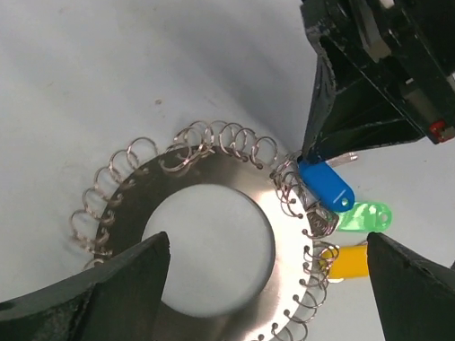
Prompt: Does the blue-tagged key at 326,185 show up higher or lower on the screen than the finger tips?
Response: higher

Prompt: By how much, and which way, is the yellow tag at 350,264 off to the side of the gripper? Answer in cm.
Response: right: 5.9 cm

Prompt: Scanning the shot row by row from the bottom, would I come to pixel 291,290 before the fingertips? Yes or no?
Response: yes

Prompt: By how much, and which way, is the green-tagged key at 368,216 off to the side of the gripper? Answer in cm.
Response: right: 7.6 cm

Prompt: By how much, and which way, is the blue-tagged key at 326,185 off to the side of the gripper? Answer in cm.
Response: right: 4.2 cm

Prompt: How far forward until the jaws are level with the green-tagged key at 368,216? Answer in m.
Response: 0.076 m

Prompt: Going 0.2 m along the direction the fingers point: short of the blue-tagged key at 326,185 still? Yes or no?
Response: no

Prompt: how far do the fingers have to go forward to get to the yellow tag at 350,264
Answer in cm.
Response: 4.2 cm

